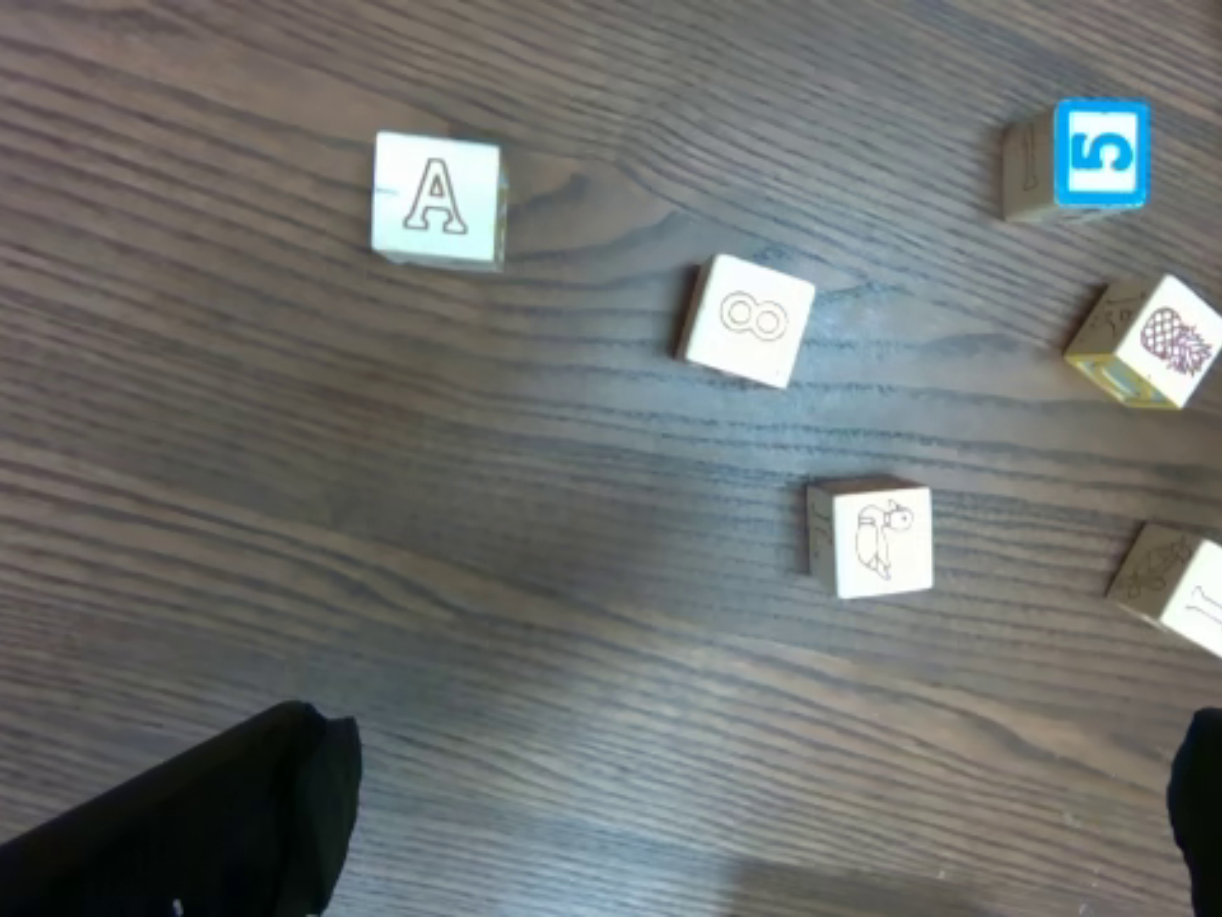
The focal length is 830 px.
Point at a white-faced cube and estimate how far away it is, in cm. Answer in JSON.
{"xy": [441, 177], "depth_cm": 20.8}
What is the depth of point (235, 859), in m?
0.08
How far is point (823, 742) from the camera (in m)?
0.28
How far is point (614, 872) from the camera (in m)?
0.27
